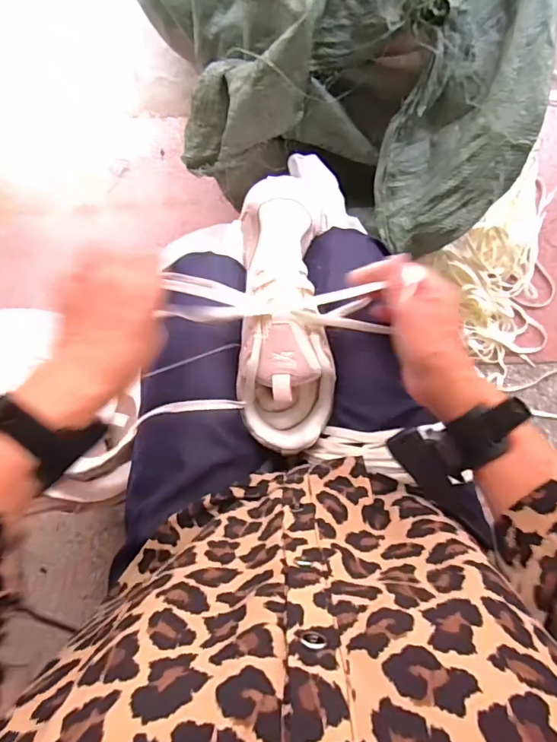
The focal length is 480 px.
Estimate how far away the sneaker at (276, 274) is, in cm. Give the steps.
Edges: (285, 175), (285, 452)
Real size parallel to the image plane ≈ 26.7 cm
Size in the image = 452 - 175 = 277 px
Distance from the camera = focal length · real size / size in the image = 480 · 26.7 / 277 = 46.3 cm
